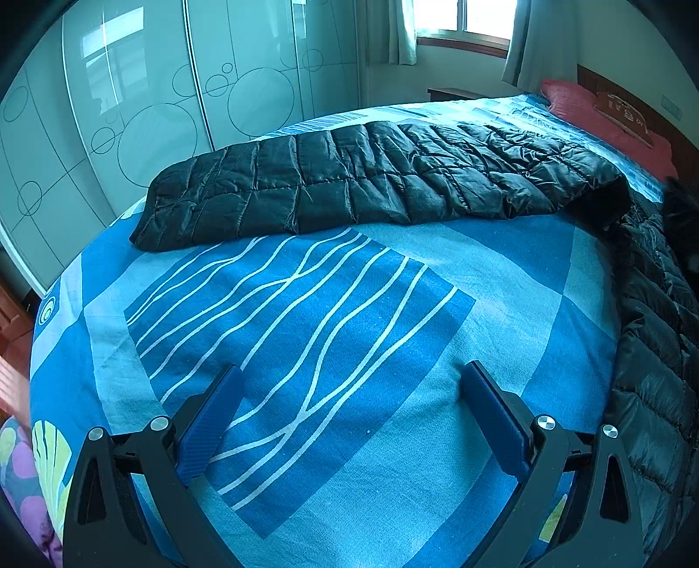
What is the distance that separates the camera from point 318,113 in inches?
67.14

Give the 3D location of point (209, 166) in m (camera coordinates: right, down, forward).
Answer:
(-0.130, -0.116, 0.198)

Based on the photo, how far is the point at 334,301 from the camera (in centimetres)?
12.5

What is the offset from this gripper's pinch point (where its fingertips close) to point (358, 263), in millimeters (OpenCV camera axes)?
(4, -51, 10)

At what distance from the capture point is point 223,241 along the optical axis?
165mm

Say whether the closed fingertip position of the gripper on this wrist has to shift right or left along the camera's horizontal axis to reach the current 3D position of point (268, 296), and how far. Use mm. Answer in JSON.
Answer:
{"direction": "left", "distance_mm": 41}

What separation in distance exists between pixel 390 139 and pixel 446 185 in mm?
80

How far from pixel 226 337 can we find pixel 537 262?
180 millimetres

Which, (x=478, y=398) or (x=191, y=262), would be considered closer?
(x=478, y=398)

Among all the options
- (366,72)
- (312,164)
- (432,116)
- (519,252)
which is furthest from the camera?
(366,72)

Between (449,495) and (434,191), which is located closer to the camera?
(449,495)

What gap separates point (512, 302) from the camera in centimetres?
12.1

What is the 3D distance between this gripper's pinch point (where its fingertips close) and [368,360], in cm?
2.7

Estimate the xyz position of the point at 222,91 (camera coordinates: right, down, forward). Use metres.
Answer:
(-0.766, -1.190, 1.094)

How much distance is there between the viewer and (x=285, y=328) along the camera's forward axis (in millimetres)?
116

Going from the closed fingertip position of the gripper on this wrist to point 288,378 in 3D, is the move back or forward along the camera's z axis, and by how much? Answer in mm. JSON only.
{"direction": "back", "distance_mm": 29}

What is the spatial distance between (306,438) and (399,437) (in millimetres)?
34

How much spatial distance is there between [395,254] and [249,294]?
0.080 metres

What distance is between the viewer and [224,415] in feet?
0.278

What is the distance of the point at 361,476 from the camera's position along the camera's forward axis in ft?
0.255

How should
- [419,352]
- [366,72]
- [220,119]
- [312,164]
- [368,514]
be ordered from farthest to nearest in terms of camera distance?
[366,72]
[220,119]
[312,164]
[419,352]
[368,514]

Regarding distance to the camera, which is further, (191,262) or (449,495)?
(191,262)

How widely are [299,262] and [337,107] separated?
220.3 centimetres

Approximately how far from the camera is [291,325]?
0.382 feet

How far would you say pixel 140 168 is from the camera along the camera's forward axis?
1.043 meters

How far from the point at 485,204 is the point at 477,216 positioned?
11 millimetres

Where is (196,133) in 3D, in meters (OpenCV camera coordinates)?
(-0.924, -0.952, 1.171)
